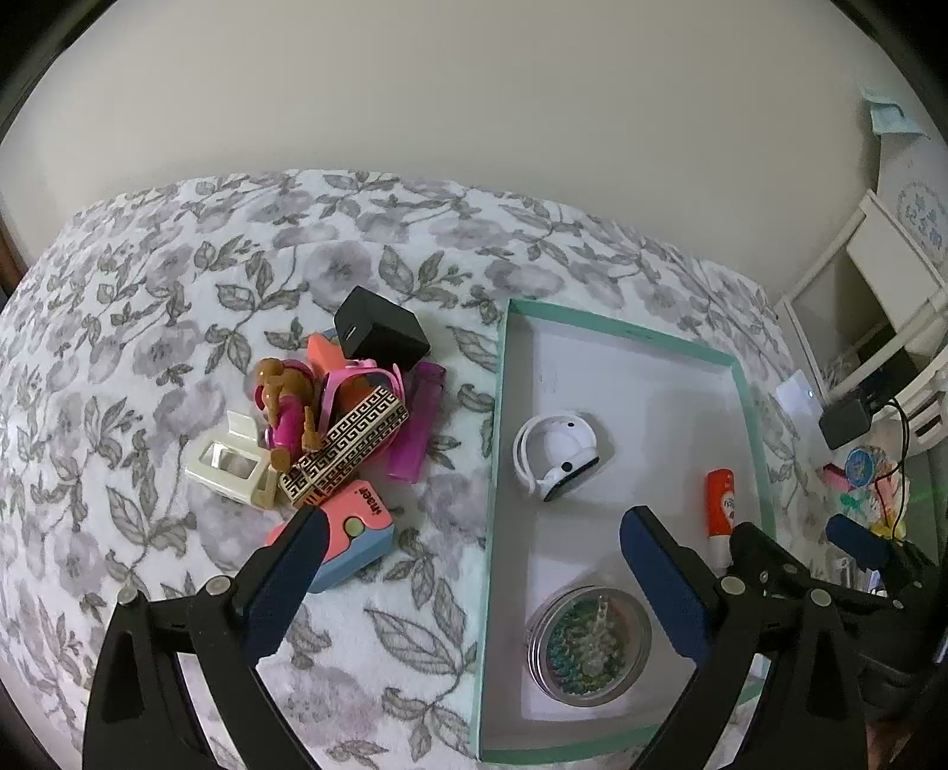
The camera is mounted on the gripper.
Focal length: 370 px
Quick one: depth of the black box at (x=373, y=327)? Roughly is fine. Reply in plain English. It's 8 inches away.
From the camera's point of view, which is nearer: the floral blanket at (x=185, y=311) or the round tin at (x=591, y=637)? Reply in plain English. That would be the round tin.
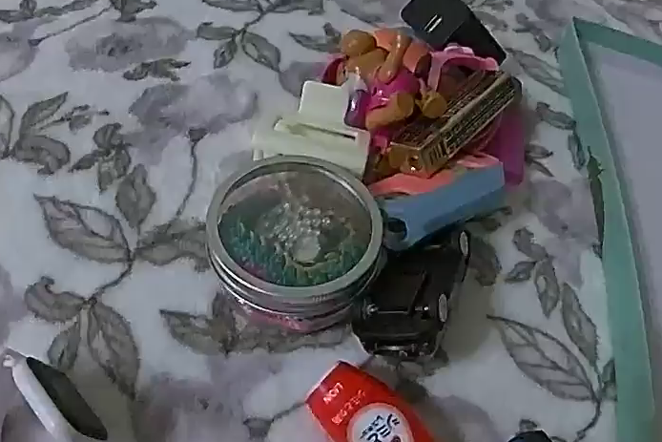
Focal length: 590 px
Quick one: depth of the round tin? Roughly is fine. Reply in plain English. It's 9 inches away.
